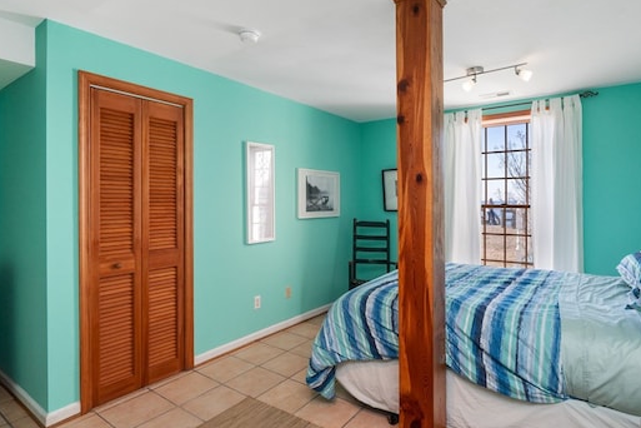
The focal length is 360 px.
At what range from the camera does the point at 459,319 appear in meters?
1.96

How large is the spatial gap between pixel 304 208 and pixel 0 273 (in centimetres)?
248

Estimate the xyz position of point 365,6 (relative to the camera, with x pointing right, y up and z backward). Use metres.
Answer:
(0.25, 1.14, -1.92)

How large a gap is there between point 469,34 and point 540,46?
1.87ft

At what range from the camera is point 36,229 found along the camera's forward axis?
237cm

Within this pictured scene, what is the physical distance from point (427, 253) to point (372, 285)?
916 millimetres

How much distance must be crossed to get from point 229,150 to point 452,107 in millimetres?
2463

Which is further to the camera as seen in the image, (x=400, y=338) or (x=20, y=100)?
(x=20, y=100)

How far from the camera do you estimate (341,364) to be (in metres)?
2.40

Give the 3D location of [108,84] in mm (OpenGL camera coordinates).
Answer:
(-1368, 845, -2435)

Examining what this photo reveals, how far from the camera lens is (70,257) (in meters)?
2.34

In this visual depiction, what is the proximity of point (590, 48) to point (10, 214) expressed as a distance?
13.7 ft

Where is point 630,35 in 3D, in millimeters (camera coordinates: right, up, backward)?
(1987, 1140, -2120)

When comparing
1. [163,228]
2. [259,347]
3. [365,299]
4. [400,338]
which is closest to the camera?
[400,338]

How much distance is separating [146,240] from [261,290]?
1.21 metres

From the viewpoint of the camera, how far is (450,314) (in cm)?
200

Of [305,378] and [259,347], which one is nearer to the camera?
[305,378]

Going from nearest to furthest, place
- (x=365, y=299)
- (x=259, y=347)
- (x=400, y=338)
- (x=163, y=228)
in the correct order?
(x=400, y=338), (x=365, y=299), (x=163, y=228), (x=259, y=347)

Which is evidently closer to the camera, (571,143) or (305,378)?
(305,378)

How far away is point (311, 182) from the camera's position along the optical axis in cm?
405

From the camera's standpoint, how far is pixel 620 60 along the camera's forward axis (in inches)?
98.9

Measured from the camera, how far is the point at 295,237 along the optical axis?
3897 millimetres

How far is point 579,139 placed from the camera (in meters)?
3.20
